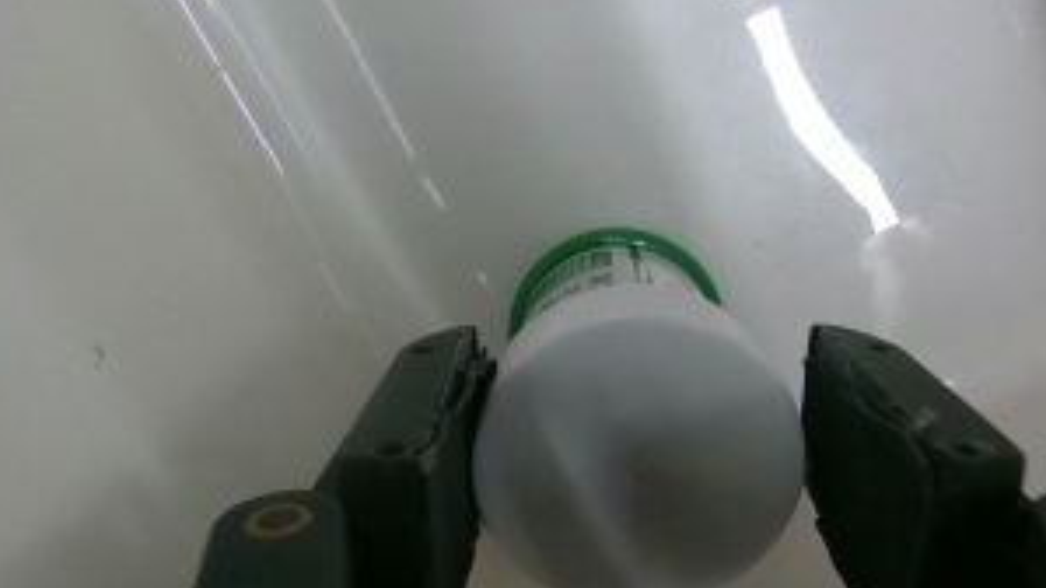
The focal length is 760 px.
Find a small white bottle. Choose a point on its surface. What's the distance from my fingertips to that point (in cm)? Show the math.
Where the fingertips would meet: pixel (643, 390), depth ≈ 11.2 cm
Small white bottle: pixel (638, 463), depth ≈ 8.6 cm
Forward = object depth - fingertip depth = 8.6 - 11.2 = -2.6 cm
Right of the fingertips ≈ -0.3 cm
Down from the fingertips ≈ 0.7 cm
Distance = √(forward² + right² + down²) = √((-2.6)² + (-0.3)² + 0.7²) = 2.7 cm
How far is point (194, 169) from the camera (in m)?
0.13
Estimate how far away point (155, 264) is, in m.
0.14
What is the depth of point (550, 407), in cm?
8.5
